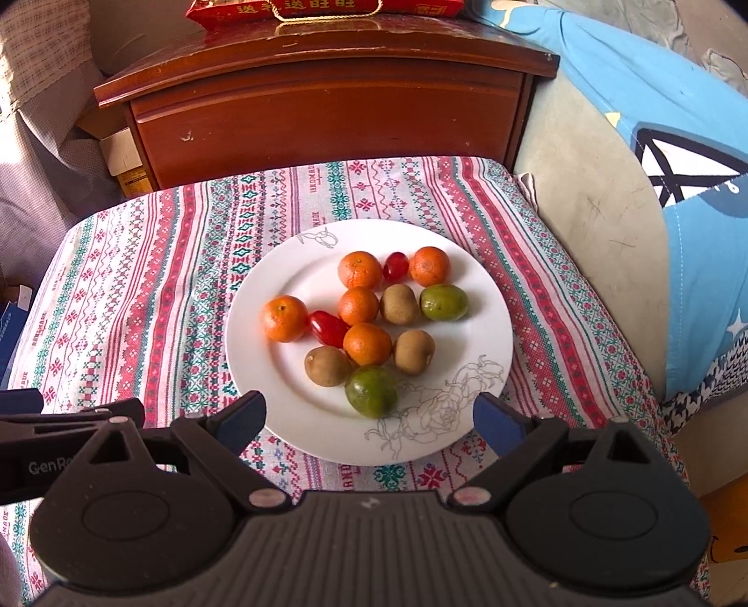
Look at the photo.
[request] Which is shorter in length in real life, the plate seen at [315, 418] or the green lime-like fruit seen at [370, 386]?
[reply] The green lime-like fruit
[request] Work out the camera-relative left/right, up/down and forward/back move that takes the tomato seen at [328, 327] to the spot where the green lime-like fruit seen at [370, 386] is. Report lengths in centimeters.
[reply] 2.7 cm to the right, 3.2 cm down and 3.5 cm back
